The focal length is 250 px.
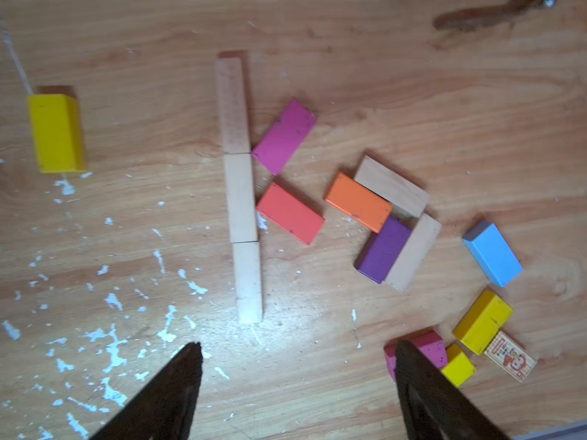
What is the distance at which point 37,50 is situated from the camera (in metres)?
0.215

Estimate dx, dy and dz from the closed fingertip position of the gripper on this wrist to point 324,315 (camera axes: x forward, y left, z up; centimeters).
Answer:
(16.6, -3.0, -4.5)

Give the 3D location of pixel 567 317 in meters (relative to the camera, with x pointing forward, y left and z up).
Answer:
(0.280, -0.319, -0.106)

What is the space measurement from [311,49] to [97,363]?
354 millimetres

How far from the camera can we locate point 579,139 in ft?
0.828

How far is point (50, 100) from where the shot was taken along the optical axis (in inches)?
8.21

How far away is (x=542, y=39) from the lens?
0.237 m

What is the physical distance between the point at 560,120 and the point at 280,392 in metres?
0.401

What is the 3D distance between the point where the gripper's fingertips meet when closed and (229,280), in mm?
169

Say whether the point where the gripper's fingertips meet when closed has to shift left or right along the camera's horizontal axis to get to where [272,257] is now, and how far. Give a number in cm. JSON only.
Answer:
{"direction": "left", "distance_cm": 2.4}

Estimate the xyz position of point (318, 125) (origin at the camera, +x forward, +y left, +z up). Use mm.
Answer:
(236, -25, 86)

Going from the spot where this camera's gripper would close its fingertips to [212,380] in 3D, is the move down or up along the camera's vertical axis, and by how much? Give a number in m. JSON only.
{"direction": "down", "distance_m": 0.108}

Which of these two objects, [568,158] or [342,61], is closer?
[342,61]

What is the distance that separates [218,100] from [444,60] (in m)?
0.221

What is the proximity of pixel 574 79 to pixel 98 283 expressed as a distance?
0.517 meters

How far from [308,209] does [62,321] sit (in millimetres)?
259

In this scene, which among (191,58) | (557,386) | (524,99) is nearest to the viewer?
(191,58)

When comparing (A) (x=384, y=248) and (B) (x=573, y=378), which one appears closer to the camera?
(A) (x=384, y=248)

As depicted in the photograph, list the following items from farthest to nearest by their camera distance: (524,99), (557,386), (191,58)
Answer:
1. (557,386)
2. (524,99)
3. (191,58)

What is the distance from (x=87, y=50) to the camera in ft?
0.713

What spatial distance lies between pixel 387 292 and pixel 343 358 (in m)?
0.083

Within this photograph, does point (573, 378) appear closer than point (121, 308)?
No

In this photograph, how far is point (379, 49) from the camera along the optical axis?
9.04 inches

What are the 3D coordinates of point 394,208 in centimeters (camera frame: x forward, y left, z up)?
(25.0, -10.4, 1.2)

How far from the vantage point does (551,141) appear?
0.251 m

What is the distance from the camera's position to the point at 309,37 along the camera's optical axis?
225mm

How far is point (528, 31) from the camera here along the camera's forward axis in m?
0.235
